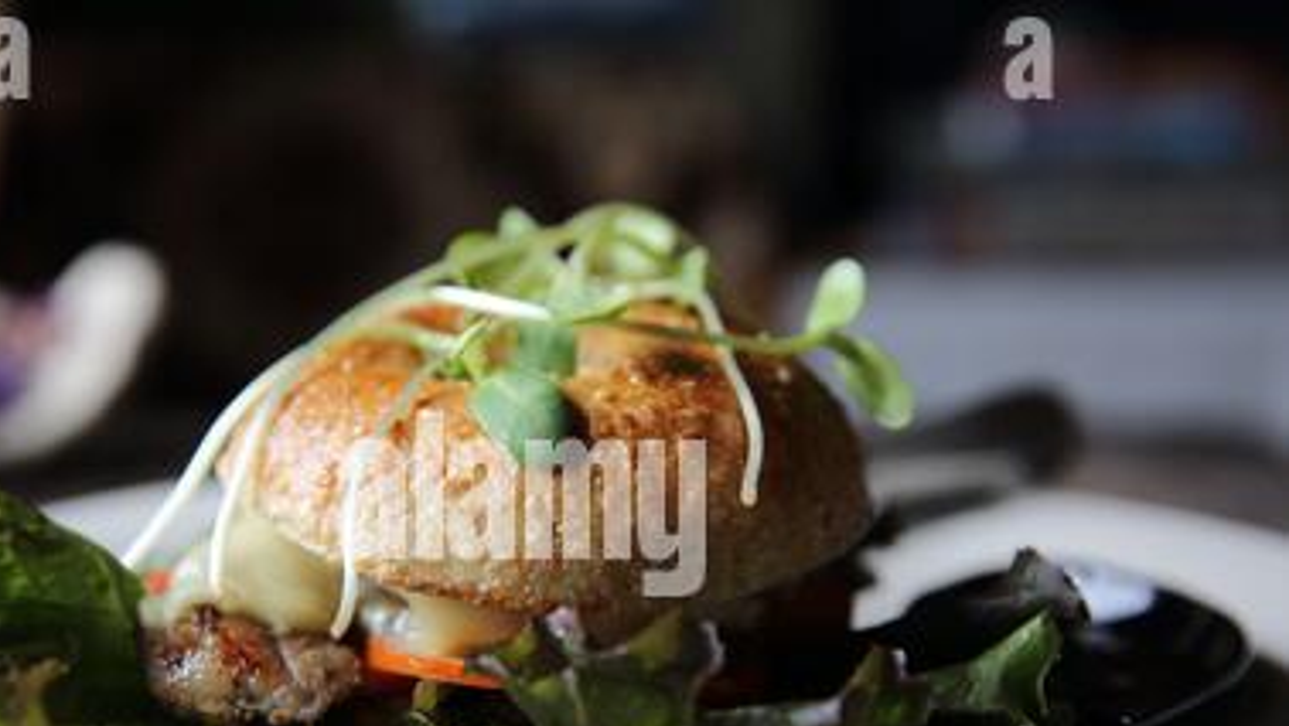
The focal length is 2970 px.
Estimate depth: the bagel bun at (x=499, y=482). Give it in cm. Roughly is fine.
Roughly 46 centimeters.
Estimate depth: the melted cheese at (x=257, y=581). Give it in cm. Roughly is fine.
Roughly 49 centimeters.
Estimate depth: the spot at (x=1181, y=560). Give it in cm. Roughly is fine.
Roughly 59 centimeters.
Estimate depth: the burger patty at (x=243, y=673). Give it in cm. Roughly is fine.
Roughly 47 centimeters.
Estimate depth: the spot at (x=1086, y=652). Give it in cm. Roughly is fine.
Roughly 52 centimeters.
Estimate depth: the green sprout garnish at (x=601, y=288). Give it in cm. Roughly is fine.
Roughly 50 centimeters.
